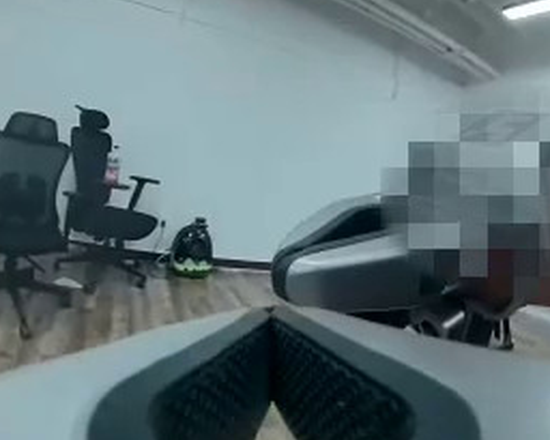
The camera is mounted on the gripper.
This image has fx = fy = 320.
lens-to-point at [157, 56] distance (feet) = 7.7
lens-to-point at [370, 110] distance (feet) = 10.9
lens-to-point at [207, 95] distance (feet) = 8.5
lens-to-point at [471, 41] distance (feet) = 10.6
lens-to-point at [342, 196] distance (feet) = 11.1
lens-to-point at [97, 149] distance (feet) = 6.8
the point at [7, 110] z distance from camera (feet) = 6.5
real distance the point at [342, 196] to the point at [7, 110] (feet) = 10.4
